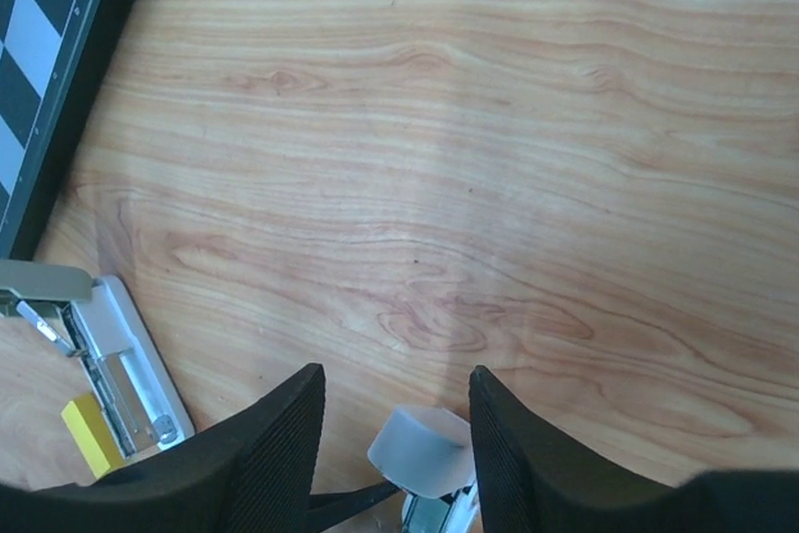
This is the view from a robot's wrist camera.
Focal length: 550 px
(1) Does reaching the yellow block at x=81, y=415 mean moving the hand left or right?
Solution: Left for the yellow block at x=81, y=415.
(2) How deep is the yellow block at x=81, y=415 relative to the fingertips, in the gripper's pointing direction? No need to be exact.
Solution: The yellow block at x=81, y=415: 9 cm.
